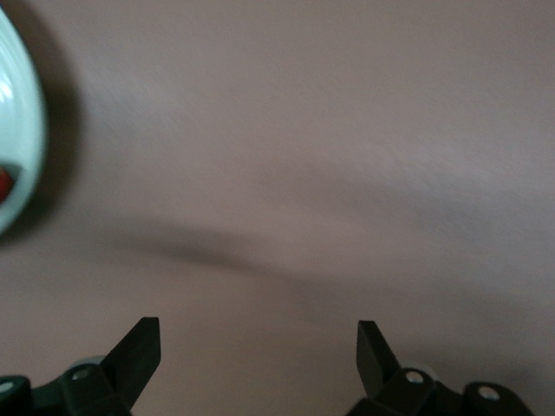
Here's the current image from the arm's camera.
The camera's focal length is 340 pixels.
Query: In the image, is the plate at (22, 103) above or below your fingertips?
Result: above
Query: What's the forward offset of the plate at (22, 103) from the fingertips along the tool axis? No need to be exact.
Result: 6 cm
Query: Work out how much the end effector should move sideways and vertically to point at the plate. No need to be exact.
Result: 15 cm left, 13 cm up
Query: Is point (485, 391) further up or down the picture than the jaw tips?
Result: down
